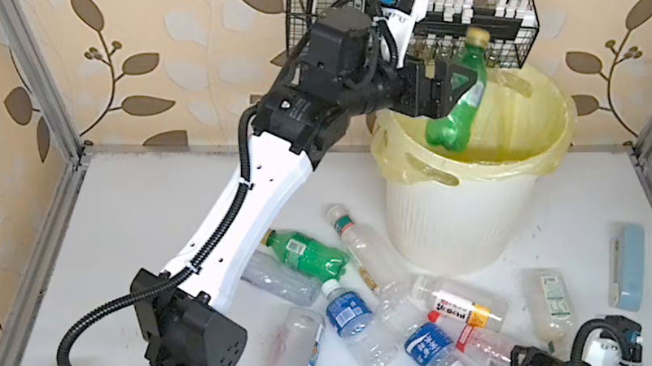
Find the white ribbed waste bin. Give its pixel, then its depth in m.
(461, 221), 0.916 m
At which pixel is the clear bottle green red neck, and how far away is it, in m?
(368, 254), 1.026 m
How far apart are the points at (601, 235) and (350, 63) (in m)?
0.68
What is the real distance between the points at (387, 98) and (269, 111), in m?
0.16
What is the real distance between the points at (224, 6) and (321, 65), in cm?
46.1
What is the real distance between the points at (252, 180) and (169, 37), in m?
0.58
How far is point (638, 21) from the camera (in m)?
1.03
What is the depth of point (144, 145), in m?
1.27
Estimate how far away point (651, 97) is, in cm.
115.7
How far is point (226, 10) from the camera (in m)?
1.02
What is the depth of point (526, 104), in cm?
96.1
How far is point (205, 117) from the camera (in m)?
1.20
